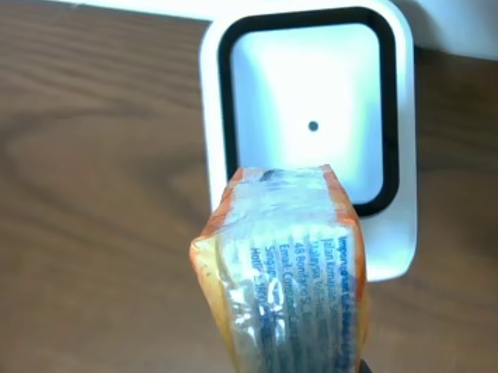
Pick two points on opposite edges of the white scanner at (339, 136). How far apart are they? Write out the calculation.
True size ≈ 8.8 cm
Endpoints: (204, 138), (415, 135)
Apparent size = √((415 - 204)² + (138 - 135)²) = 211 px
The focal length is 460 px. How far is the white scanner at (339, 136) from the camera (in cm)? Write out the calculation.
Depth = focal length · true size / apparent size = 460 · 8.8 / 211 = 19.2 cm
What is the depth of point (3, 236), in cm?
27.7
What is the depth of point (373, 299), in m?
0.248
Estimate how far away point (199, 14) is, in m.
0.273
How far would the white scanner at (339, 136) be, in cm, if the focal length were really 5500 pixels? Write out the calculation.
Depth = focal length · true size / apparent size = 5500 · 8.8 / 211 = 229.4 cm
